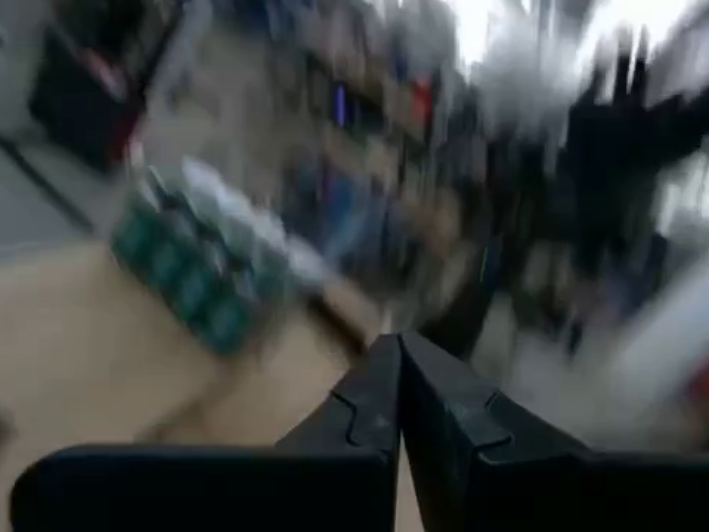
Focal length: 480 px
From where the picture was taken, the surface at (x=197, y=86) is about 12 feet away.
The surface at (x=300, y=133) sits 11 feet from the camera.
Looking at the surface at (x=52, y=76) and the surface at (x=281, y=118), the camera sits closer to the surface at (x=52, y=76).
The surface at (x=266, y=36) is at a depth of 12 feet.
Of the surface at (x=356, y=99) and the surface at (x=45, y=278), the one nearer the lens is the surface at (x=45, y=278).
